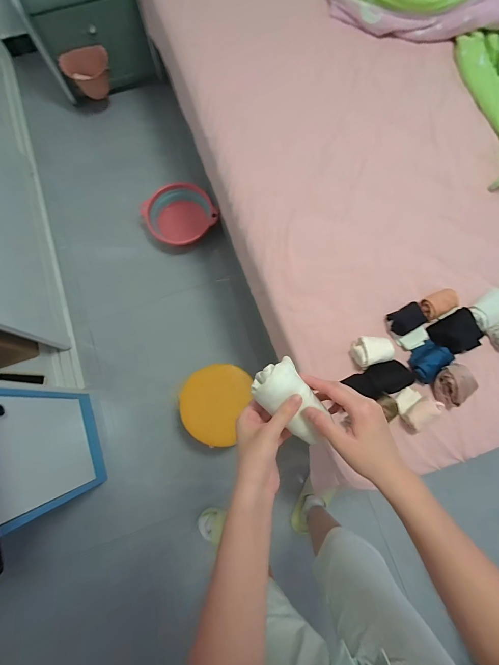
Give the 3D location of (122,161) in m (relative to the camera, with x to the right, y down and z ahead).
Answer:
(-0.602, -0.815, 1.530)

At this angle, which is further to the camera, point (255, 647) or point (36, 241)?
point (36, 241)

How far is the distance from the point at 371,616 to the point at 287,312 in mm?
563

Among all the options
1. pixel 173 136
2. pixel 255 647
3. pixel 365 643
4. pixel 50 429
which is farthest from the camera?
pixel 173 136

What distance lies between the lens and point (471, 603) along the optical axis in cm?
30.3

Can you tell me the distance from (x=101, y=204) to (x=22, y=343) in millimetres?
747

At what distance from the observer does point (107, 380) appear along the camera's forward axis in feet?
4.35

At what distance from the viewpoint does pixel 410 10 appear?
861 millimetres

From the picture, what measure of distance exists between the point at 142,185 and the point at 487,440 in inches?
64.64

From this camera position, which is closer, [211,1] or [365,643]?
[365,643]

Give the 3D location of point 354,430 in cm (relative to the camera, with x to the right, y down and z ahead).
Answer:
(11.0, 10.3, 33.8)

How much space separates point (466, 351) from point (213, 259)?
110.3 cm

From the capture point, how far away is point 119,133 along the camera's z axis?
5.031ft

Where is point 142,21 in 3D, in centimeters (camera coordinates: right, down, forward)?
(-43.0, -124.7, 129.1)

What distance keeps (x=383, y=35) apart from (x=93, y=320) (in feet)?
4.48

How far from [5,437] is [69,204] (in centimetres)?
107.0

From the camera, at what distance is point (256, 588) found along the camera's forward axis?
12.47 inches

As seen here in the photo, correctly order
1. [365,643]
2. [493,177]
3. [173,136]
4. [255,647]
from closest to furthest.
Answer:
[255,647] → [365,643] → [493,177] → [173,136]

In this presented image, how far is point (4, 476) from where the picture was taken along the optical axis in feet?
2.43

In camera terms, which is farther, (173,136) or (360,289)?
(173,136)

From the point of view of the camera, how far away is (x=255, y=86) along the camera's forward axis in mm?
880

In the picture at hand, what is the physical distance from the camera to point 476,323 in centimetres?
68.7

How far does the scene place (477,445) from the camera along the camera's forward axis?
67.6 cm
